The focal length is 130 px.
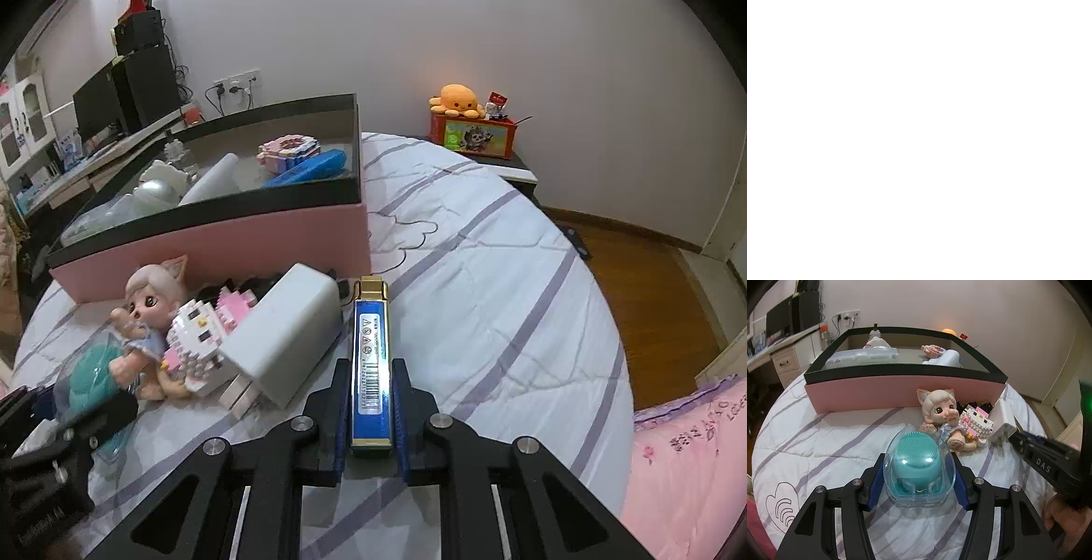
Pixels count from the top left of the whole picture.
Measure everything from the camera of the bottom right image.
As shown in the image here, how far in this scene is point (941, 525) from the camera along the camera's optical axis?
85 mm

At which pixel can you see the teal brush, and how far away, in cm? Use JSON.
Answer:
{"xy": [915, 457], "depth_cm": 9.7}

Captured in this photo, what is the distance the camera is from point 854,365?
4.73 inches

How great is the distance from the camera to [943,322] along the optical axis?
989mm

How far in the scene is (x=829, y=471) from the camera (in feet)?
0.324

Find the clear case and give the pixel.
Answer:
(920,493)

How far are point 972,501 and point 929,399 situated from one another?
10.2cm

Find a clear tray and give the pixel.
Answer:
(861, 355)

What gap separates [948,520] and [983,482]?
0.050 meters

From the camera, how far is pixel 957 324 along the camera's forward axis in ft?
3.295

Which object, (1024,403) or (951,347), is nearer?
(1024,403)

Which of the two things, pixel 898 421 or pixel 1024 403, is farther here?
pixel 1024 403

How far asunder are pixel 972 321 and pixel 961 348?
46.42 inches

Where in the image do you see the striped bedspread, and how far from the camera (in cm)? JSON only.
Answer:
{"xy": [833, 452], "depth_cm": 11.2}

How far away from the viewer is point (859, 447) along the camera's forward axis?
0.121 m

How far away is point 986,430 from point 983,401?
7.2cm

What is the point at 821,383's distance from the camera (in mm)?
113

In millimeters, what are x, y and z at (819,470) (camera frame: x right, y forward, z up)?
(-92, 96, -47)

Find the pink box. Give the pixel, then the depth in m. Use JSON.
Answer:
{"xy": [898, 394], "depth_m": 0.149}

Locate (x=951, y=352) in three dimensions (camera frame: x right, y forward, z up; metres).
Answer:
(0.052, 0.171, 0.101)

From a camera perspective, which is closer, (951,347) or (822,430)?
(822,430)

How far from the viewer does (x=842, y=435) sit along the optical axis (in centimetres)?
12.6
